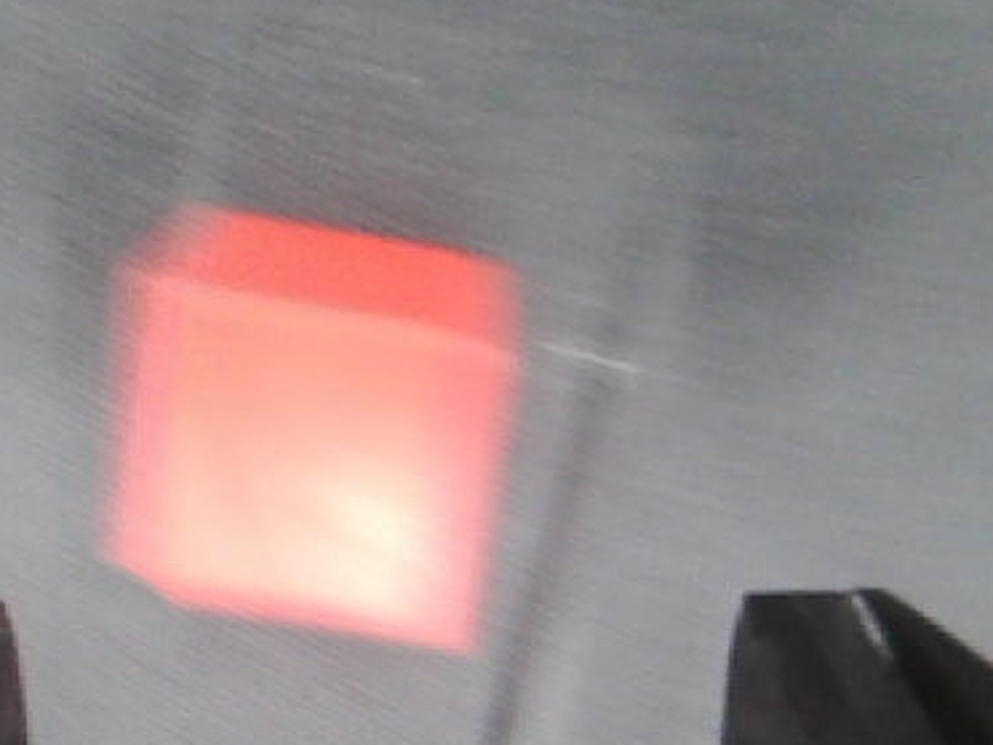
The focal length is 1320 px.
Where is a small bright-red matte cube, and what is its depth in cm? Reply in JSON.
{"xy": [316, 383], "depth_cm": 12.7}
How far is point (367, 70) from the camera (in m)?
0.15
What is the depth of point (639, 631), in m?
0.17
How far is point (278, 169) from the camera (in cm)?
15.8
